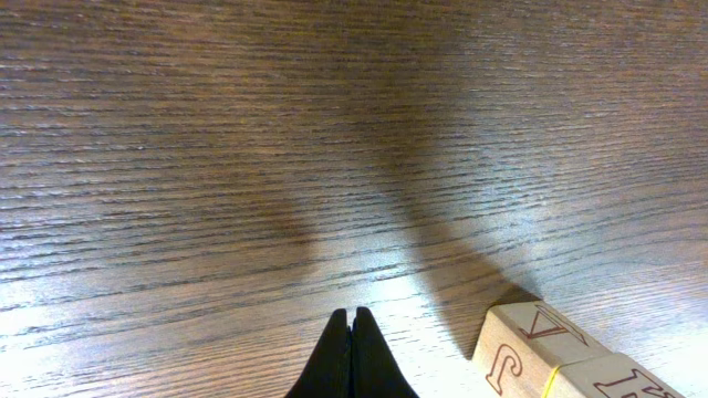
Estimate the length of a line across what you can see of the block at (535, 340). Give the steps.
Real size ≈ 3.7 cm
Endpoints: (482, 373), (568, 320)
Size in the image = sqrt((568 - 482)^2 + (373 - 320)^2) = 101 px
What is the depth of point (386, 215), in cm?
10.4
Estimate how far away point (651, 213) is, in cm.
14.4
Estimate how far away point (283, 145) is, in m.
0.087
